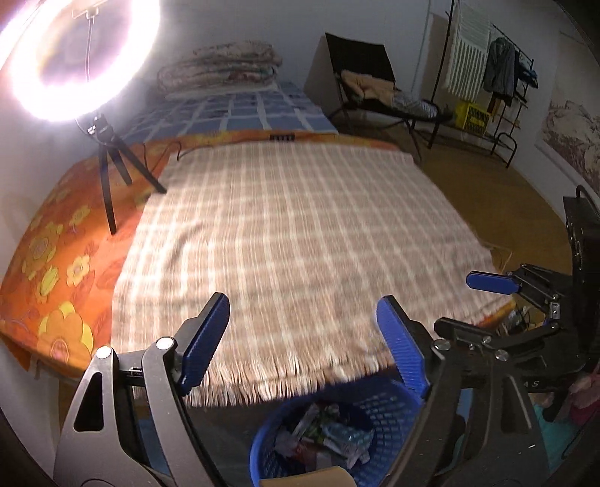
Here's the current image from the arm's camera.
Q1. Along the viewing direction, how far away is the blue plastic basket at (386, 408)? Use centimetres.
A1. 29.0 centimetres

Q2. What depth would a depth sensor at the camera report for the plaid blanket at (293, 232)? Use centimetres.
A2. 34.5 centimetres

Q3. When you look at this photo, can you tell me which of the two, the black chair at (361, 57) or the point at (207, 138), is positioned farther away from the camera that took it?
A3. The black chair at (361, 57)

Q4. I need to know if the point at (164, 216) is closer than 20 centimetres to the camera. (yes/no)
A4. No

